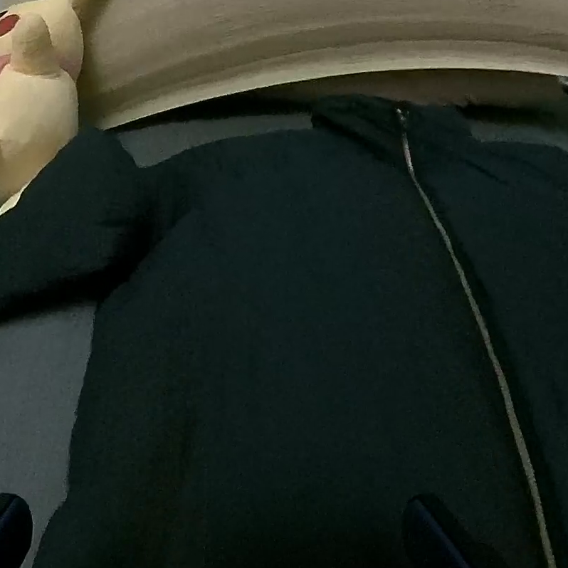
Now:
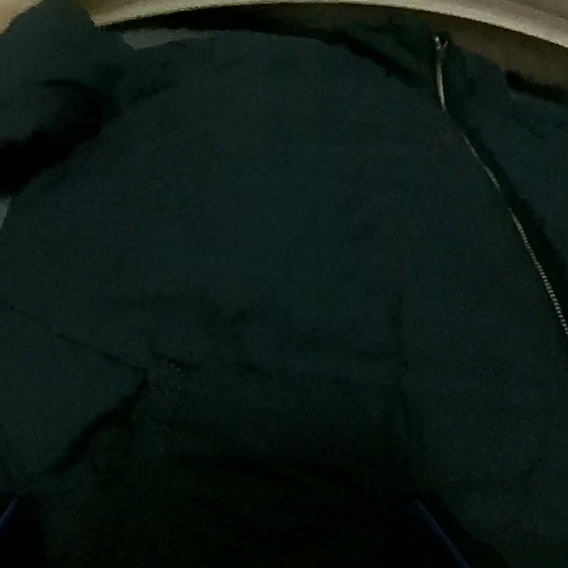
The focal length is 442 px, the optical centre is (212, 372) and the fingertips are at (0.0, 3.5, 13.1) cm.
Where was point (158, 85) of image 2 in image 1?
[187, 204]
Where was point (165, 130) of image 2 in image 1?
[198, 244]
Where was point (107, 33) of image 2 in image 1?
[133, 140]
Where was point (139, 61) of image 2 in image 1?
[168, 180]
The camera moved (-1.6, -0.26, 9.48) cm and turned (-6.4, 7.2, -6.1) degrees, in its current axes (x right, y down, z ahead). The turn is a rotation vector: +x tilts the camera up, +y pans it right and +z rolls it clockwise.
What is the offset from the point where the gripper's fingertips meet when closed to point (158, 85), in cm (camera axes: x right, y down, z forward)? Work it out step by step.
In image 1: (187, 204)
Lens distortion: too large to triangulate
Depth: about 22.1 cm
Right of the camera: about -3.2 cm
Down from the camera: about -17.0 cm
Offset = (right, down, depth) - fingertips = (-3.2, -17.0, 22.1) - (0.0, 3.5, 13.1) = (-3.2, -20.5, 9.0) cm
If I closed now, would that point be between the fingertips? no
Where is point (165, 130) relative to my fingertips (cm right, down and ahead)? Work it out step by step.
In image 1: (198, 244)
Lens distortion: too large to triangulate
Depth: about 20.4 cm
Right of the camera: about -2.4 cm
Down from the camera: about -12.6 cm
Offset = (right, down, depth) - fingertips = (-2.4, -12.6, 20.4) - (0.0, 3.5, 13.1) = (-2.4, -16.1, 7.3) cm
If I closed now, would that point be between the fingertips? no
